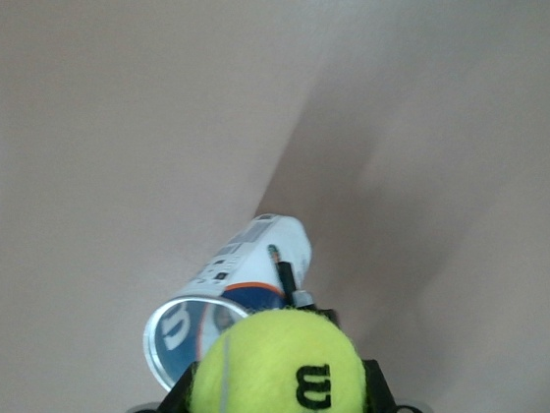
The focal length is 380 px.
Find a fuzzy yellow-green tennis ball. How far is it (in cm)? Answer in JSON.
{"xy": [279, 392], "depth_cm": 11.8}
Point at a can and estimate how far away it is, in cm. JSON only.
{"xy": [238, 285], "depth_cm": 25.3}
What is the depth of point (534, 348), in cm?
45.1
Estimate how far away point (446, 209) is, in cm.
39.0
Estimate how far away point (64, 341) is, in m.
0.479
